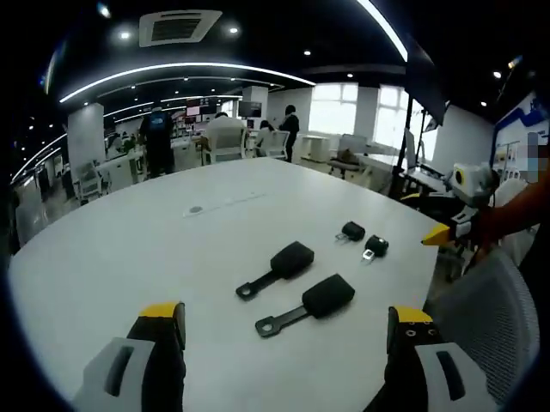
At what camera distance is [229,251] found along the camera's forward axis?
36.4 cm

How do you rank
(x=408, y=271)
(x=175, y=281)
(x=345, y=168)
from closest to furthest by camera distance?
(x=175, y=281), (x=408, y=271), (x=345, y=168)

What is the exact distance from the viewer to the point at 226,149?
1.981 m

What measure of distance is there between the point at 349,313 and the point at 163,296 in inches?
12.02

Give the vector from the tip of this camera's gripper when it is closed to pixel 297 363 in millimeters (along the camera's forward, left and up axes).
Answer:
(64, -16, -121)

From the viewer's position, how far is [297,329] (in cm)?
22.7

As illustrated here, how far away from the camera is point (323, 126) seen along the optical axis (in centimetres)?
494.4

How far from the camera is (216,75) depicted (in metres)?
4.016

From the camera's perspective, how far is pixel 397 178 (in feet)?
3.176

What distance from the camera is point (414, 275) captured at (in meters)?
0.318

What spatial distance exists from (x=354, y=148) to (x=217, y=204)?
3.405m

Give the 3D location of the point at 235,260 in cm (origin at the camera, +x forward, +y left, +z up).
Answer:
(34.2, 9.2, -7.6)

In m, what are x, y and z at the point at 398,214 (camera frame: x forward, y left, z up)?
(0.589, -0.434, 0.028)

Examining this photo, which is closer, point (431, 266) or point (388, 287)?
point (388, 287)

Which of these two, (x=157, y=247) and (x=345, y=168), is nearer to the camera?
(x=157, y=247)

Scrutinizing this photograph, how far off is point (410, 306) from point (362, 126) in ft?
16.692

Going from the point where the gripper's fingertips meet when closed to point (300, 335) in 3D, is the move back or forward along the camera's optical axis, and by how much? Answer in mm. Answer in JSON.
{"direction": "forward", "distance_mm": 103}

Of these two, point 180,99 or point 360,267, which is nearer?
point 360,267

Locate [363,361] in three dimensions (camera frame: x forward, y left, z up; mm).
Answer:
(175, -109, -189)

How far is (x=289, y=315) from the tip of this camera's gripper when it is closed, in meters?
0.148

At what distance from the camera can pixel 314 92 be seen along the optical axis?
4747mm

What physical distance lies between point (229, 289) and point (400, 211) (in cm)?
65.8

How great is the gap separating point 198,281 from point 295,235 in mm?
240

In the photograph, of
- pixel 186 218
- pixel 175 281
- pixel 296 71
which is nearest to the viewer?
pixel 175 281

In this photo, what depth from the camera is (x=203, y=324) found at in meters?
0.215

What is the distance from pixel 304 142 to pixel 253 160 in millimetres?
3348

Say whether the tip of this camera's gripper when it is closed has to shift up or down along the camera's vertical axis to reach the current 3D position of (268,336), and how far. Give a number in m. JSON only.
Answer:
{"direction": "down", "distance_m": 0.099}
